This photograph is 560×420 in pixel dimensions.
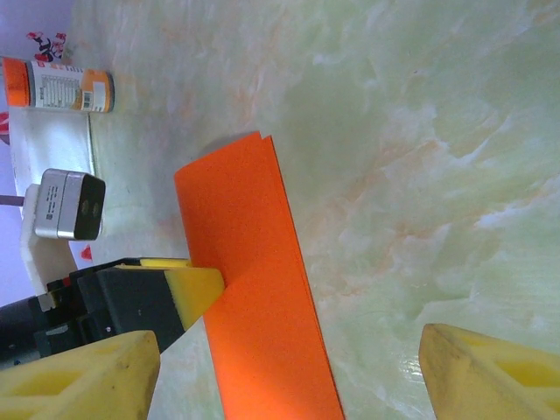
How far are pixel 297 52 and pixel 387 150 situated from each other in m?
0.08

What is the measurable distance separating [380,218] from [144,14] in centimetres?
31.9

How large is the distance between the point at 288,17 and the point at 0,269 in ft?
2.45

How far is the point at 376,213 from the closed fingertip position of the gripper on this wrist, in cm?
8.3

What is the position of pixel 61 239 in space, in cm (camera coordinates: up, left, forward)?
(-1.7, 13.2, 20.3)

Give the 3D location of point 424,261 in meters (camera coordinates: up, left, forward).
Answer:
(-0.021, -0.059, 0.140)

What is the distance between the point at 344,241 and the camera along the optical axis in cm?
17.2

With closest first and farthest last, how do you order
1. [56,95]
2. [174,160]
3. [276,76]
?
[276,76] → [174,160] → [56,95]

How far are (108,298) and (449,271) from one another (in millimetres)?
166

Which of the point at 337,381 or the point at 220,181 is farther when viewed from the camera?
the point at 220,181

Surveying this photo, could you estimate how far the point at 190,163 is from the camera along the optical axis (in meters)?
0.27

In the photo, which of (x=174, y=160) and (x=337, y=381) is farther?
(x=174, y=160)

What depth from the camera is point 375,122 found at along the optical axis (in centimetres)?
15.0

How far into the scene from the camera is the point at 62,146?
1.717ft

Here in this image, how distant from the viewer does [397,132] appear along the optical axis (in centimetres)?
14.3

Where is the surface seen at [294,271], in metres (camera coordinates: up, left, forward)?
(-0.036, -0.007, 0.202)

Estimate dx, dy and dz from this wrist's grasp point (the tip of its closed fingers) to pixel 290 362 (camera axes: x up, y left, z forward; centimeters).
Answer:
(-5.6, -0.3, 11.4)

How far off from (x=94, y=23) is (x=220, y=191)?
40.1 cm

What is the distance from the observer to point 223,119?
0.800ft

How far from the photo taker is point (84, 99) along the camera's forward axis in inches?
16.24

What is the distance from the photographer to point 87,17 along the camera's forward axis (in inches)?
19.32

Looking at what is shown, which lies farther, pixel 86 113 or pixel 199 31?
pixel 86 113

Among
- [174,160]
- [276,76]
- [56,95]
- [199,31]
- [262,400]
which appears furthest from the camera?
[56,95]

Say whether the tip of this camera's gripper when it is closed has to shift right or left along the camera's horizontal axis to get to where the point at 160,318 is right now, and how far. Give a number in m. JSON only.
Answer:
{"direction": "left", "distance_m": 0.067}

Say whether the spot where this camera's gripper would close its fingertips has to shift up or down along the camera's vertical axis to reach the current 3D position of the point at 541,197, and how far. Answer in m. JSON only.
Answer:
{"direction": "up", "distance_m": 0.041}

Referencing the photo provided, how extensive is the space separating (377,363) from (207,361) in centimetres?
19.7

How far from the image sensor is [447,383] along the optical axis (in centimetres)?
8.0
